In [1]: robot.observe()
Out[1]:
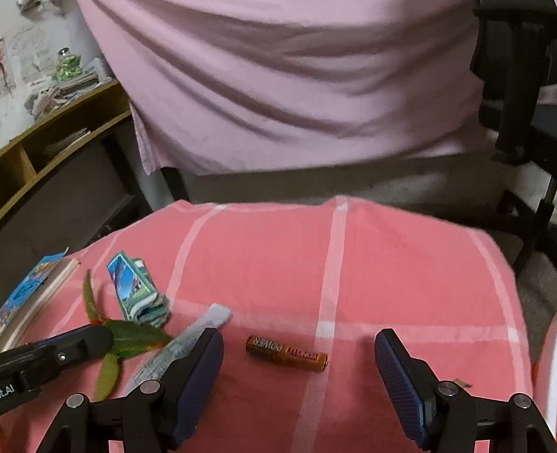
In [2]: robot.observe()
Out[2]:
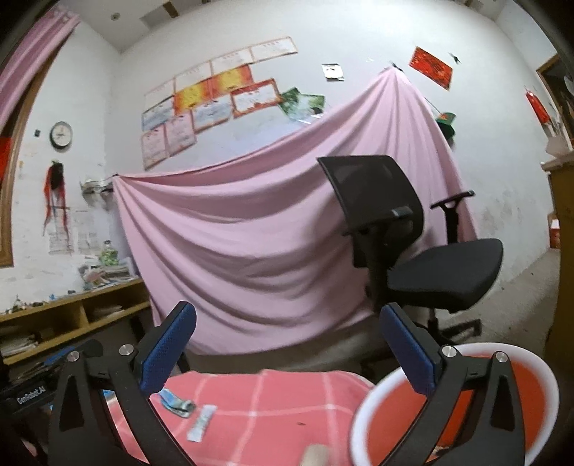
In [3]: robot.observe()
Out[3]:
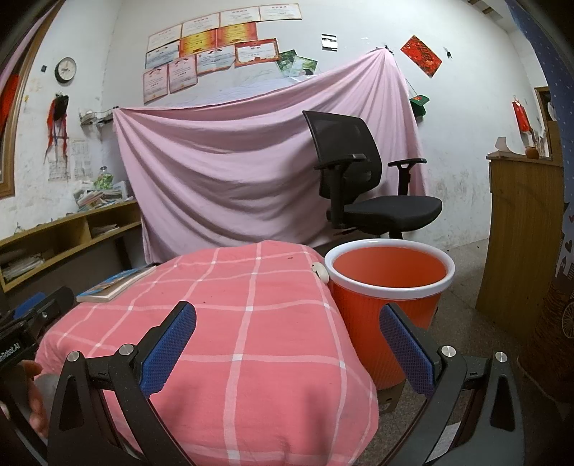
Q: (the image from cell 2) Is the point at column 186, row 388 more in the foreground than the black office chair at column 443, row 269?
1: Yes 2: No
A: 1
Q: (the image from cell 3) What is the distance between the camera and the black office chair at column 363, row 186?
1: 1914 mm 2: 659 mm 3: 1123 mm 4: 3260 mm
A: 3
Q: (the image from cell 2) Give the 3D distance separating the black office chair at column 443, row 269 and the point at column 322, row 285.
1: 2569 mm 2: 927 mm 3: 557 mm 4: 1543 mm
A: 3
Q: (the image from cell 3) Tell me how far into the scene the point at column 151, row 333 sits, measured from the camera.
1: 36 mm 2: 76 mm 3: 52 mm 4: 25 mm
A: 2
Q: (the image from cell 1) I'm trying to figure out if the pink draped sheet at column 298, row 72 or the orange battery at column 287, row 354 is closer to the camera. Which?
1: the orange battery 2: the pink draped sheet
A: 1
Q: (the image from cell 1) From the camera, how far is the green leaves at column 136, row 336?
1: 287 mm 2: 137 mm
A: 2
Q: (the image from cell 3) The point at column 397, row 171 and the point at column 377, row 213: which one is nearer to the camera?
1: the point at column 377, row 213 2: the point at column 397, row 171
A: 1
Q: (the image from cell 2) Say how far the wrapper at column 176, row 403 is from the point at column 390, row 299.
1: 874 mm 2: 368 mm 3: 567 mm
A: 3
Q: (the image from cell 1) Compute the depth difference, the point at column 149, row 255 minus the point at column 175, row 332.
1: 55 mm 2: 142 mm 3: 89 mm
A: 1
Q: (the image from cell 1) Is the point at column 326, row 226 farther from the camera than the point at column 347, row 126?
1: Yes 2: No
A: 2
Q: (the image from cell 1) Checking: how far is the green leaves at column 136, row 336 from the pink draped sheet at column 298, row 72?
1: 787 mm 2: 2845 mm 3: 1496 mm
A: 1
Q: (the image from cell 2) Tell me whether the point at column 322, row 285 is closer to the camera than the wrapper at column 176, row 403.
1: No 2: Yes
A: 1
